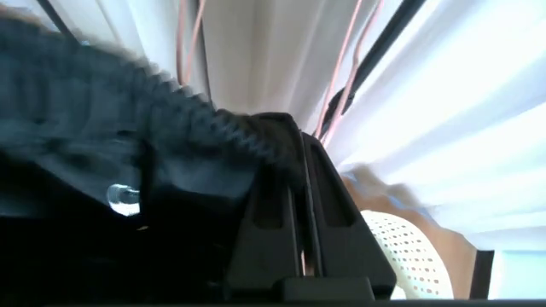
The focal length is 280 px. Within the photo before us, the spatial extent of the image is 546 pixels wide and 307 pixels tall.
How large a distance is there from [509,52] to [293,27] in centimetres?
44.8

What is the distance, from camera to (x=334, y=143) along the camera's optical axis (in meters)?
1.138

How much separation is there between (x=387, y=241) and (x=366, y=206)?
0.203 meters

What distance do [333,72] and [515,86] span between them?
1.215ft

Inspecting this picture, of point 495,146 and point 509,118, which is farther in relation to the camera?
point 495,146

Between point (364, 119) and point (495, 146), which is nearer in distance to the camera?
point (495, 146)

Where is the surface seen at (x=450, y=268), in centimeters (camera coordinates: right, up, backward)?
(82.1, -51.7, -126.6)

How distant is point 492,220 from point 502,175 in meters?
0.367

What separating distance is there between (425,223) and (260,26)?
3.867 feet

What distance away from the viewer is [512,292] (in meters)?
1.075

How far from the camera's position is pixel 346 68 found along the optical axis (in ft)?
2.261

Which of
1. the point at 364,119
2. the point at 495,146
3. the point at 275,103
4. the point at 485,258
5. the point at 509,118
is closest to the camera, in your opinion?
the point at 509,118

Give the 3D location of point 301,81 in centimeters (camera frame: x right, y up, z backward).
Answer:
(9.9, 24.6, -92.2)

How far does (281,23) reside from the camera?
67.5 centimetres

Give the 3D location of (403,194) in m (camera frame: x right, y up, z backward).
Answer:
(0.586, -0.176, -1.238)

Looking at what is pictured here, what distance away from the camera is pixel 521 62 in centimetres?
50.6

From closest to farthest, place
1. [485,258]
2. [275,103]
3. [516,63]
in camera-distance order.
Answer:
[516,63], [275,103], [485,258]

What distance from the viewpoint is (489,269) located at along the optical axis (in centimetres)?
119.9

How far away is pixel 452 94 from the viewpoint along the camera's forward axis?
627 mm

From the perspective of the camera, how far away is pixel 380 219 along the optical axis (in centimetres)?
100.9

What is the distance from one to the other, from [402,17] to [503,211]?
3.268 ft

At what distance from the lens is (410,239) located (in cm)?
101.8

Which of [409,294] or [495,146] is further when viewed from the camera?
[409,294]
